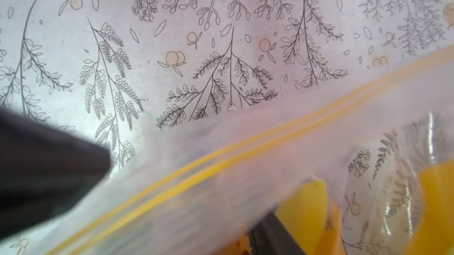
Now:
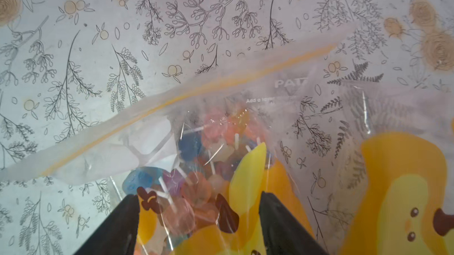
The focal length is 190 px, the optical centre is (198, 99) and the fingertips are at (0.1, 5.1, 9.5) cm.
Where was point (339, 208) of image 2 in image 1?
[374, 240]
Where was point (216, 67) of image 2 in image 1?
[231, 56]
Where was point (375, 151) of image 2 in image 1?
[442, 180]
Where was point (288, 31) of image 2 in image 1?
[327, 13]
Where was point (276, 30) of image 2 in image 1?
[312, 11]
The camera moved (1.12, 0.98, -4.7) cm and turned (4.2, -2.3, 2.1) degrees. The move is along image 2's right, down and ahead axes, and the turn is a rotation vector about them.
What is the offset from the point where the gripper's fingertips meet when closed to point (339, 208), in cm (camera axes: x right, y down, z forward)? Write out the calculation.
In image 1: (374, 240)
Lens distortion: small
With the camera's turn undone = (374, 240) rotated by (-4.2, 2.3, -2.1) degrees = (406, 262)
Parallax in x = 406 - 339 = 67 px
Pixels from centre = 406 - 198 = 208 px
Depth = (focal length × move right - pixels from centre × move ahead) / parallax = (190 × 1.12 - 208 × (-4.7)) / 67 = (212.8 - (-977.6)) / 67 = 1190.4 / 67 = 17.8 cm
Right of the camera ≈ 13.3 cm
Down from the camera ≈ 9.6 cm
Offset = (right, down, depth) - fingertips = (13.3, 9.6, 17.8) - (0.1, 5.1, 9.5) = (13.2, 4.5, 8.3) cm
Between the fingers? no
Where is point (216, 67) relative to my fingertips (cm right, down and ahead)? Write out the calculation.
In image 1: (231, 56)
Lens distortion: small
With the camera's turn undone = (231, 56) rotated by (-4.2, 2.3, -2.1) degrees = (237, 69)
Parallax in x = 237 - 216 = 21 px
Pixels from centre = 237 - 198 = 39 px
Depth = (focal length × move right - pixels from centre × move ahead) / parallax = (190 × 1.12 - 39 × (-4.7)) / 21 = (212.8 - (-183.3)) / 21 = 396.1 / 21 = 18.9 cm
Right of the camera ≈ 1.8 cm
Down from the camera ≈ -3.0 cm
Offset = (right, down, depth) - fingertips = (1.8, -3.0, 18.9) - (0.1, 5.1, 9.5) = (1.7, -8.1, 9.4) cm
Between the fingers? no
